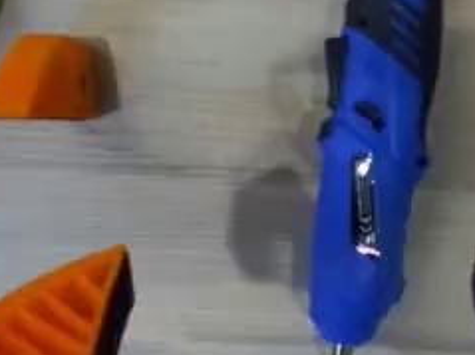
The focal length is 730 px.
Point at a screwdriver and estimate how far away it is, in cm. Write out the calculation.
Position in the image: (382, 52)
Opposite edges: (321, 148), (428, 158)
Span in the image = √((428 - 321)² + (158 - 148)²) = 107 px
Real span ≈ 5.2 cm
Distance from the camera = focal length × real span / span in the image = 730 × 5.2 / 107 = 35.5 cm
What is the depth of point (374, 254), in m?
0.345
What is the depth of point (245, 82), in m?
0.376
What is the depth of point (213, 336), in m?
0.401
